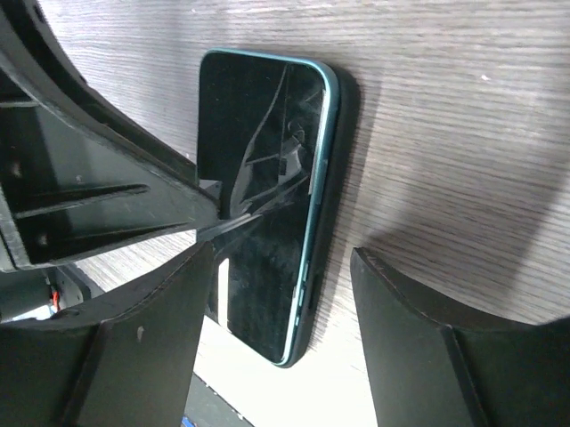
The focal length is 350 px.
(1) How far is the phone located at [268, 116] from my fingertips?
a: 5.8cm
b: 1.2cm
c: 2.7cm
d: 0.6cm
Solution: a
